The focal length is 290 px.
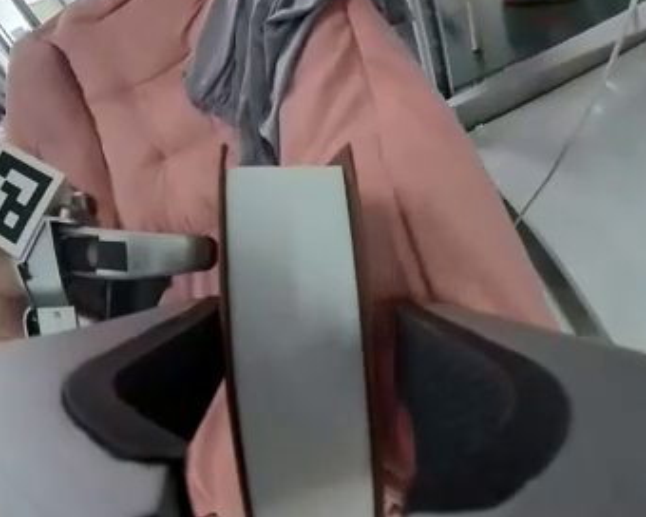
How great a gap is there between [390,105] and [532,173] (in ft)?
1.795

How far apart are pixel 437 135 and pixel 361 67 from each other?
0.279 feet

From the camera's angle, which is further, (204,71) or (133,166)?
(133,166)

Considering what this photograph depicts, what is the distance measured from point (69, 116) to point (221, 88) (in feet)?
1.109

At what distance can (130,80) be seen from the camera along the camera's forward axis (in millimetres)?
364

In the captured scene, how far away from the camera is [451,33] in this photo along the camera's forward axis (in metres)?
0.641

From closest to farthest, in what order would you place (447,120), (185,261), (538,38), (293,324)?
(293,324) < (447,120) < (185,261) < (538,38)

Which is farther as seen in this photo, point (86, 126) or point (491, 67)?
point (491, 67)

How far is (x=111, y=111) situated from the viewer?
0.392 meters

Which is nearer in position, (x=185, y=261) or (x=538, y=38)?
(x=185, y=261)

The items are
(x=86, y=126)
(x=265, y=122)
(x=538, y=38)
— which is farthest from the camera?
(x=538, y=38)

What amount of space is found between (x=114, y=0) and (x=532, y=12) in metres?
1.133

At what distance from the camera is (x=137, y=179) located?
44.0 centimetres

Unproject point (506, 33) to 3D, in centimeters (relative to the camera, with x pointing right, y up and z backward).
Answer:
(54.5, 58.4, -56.5)

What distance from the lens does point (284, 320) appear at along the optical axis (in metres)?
0.089

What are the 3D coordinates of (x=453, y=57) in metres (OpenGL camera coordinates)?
(0.359, 0.497, -0.591)

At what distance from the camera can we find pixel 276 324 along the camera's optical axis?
0.089m

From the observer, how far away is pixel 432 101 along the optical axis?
0.485 ft

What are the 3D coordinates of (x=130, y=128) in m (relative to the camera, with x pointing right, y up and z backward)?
(-0.347, 0.211, -0.408)

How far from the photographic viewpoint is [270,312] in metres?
0.089

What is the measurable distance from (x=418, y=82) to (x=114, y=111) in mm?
521

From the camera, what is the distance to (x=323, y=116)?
18.9 cm

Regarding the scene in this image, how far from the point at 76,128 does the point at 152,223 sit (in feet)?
0.788
